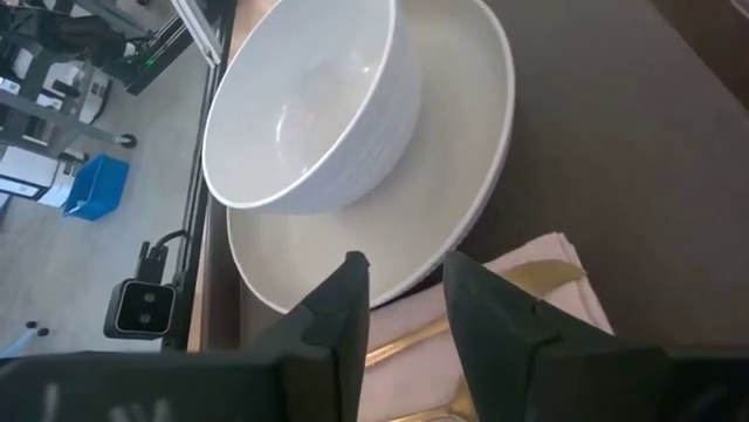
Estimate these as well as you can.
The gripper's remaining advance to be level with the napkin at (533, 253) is 2 inches.
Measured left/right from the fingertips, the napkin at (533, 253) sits 2 inches right.
